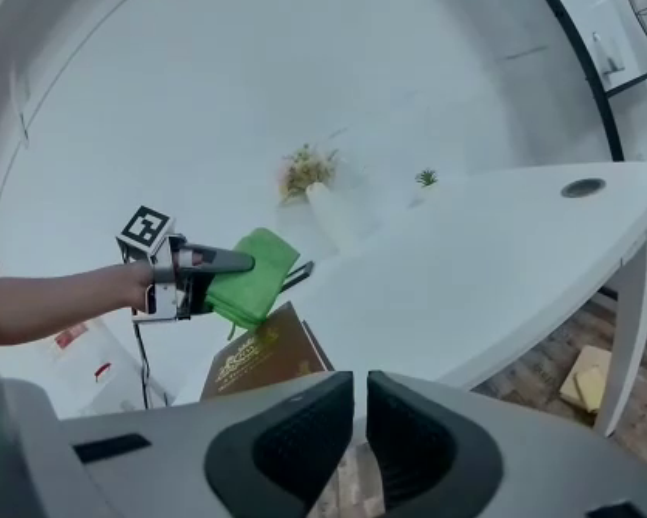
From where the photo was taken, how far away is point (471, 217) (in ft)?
1.179

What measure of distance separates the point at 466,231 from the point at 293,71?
2.250ft

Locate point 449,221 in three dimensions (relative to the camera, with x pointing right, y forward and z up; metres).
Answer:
(0.239, 0.400, 0.072)

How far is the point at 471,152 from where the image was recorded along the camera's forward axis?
2.083 feet

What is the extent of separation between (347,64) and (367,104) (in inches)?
5.82

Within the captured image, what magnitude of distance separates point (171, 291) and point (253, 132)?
56.7 cm

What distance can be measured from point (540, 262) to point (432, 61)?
77.3 cm

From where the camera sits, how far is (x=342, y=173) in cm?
68.4

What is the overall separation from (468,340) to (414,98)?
745 mm

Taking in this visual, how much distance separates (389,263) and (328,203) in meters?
0.282

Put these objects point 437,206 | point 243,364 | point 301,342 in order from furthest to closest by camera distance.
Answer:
point 437,206, point 243,364, point 301,342

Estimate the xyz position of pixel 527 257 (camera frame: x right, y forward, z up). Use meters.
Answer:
(0.212, 0.189, 0.001)

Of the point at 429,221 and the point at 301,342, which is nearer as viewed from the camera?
the point at 301,342

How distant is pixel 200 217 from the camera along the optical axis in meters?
0.744

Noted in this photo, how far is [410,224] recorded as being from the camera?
0.526m

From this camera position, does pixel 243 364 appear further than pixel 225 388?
Yes

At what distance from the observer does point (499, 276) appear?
19.7cm

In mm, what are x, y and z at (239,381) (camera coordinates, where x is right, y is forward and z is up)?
(-93, 234, -130)

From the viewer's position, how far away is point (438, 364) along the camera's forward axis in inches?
6.38

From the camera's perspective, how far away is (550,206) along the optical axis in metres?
0.226

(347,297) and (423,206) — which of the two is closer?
(347,297)

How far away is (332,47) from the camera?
1.907 ft

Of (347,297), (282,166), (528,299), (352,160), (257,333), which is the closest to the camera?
(528,299)
